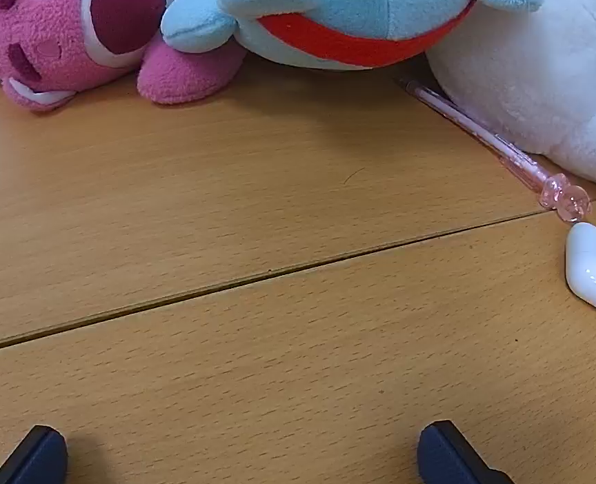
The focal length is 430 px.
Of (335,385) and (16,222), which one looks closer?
(335,385)

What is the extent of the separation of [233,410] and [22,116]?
0.738 ft

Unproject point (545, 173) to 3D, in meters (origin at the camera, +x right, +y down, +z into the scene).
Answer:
(0.129, -0.040, 0.193)

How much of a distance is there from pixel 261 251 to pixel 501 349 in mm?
94

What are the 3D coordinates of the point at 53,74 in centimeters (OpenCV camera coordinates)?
(-12.8, -9.7, 19.2)

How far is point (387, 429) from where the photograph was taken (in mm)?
113

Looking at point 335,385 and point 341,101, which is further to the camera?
point 341,101

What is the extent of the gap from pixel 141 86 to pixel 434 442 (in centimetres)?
21.3

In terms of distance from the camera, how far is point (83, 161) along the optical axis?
183mm

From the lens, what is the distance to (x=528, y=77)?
0.572 feet

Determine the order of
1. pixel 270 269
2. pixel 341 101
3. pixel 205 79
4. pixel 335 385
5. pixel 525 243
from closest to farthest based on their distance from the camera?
pixel 335 385 < pixel 270 269 < pixel 525 243 < pixel 205 79 < pixel 341 101

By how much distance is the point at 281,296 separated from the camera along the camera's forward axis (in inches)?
5.59

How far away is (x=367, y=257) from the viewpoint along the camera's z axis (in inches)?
6.20

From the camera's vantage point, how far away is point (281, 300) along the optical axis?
0.461 feet

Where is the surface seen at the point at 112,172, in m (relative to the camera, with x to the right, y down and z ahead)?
(-0.082, -0.034, 0.178)

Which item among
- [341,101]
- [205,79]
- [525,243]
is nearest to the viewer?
[525,243]

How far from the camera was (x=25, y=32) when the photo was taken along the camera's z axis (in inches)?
6.78

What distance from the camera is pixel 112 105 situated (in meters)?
0.224

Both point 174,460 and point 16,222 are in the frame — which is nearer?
point 174,460

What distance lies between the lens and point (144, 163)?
0.604 ft

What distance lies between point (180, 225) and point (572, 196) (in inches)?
7.80

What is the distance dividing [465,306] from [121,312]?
12.1 cm

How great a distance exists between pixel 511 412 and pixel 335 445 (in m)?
0.061
